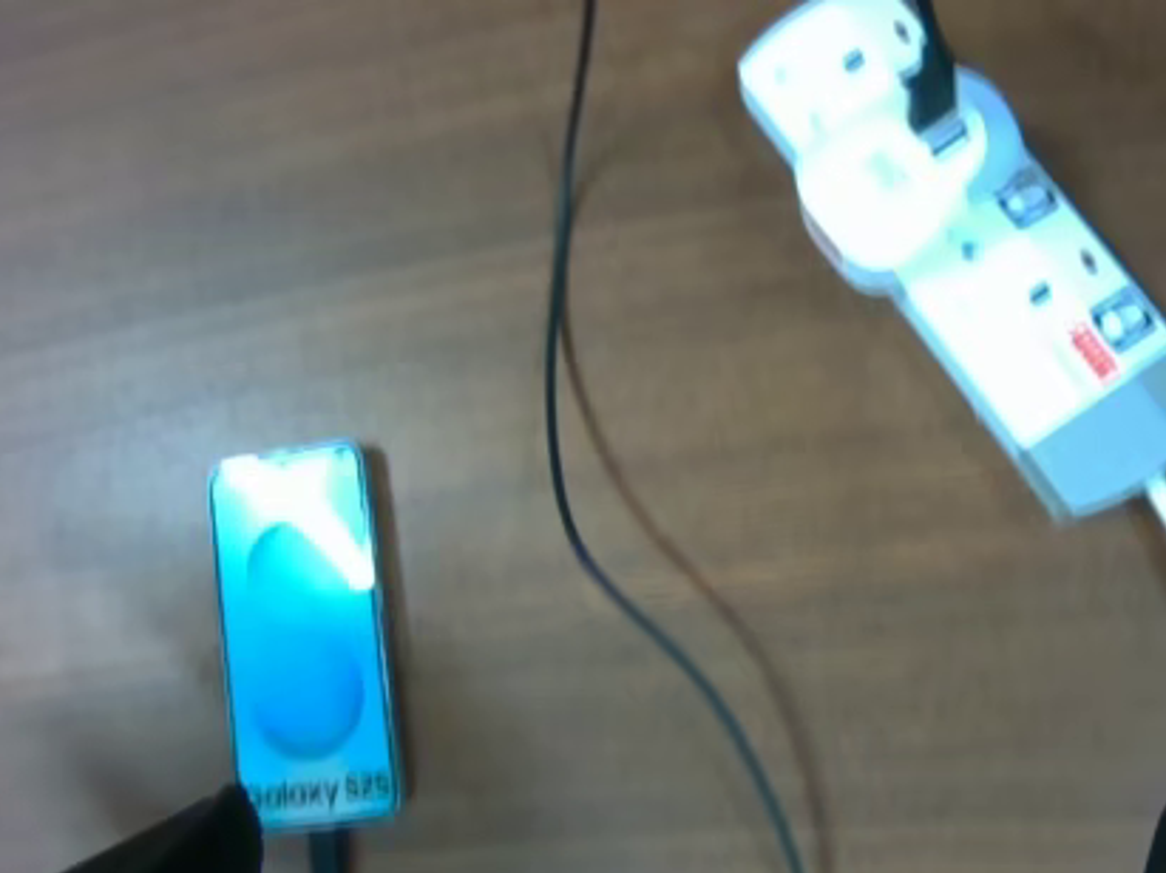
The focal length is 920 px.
- Which side is the phone on compared to the white adaptor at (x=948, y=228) in the image, right or left?
= left
- On screen, is the phone positioned down or up compared with the white adaptor?
= down
